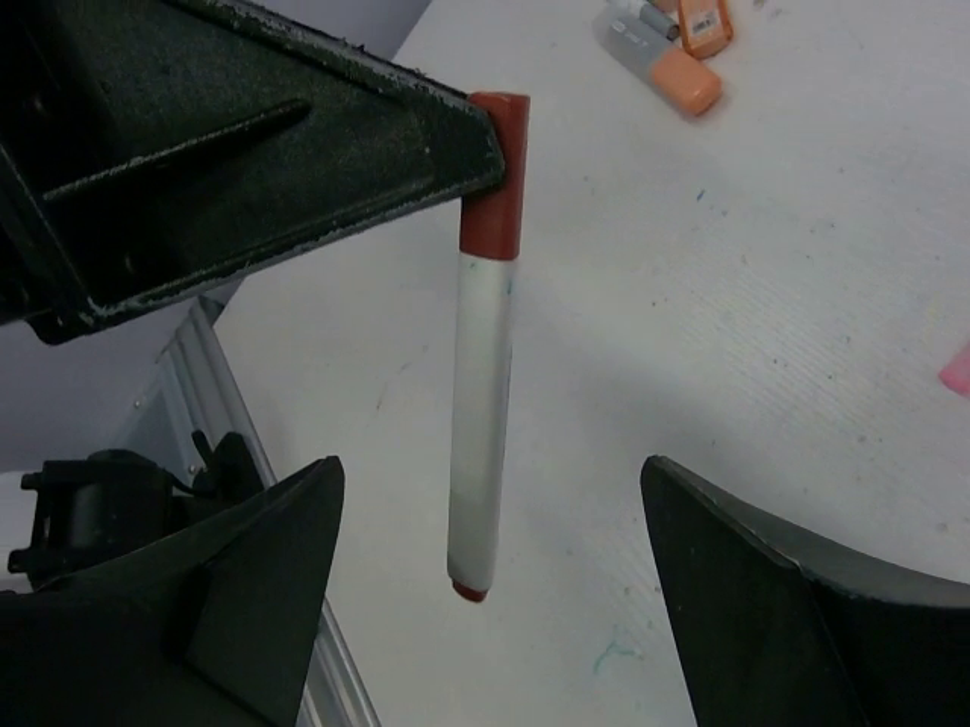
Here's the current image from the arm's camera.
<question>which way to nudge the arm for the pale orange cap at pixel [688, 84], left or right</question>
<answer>right</answer>
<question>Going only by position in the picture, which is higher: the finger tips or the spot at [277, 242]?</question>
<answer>The spot at [277, 242]</answer>
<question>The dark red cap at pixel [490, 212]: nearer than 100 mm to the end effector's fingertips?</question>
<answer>Yes</answer>
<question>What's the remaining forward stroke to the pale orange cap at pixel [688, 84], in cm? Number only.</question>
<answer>24.6</answer>
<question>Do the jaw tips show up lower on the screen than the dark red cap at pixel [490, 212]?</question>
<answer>Yes</answer>
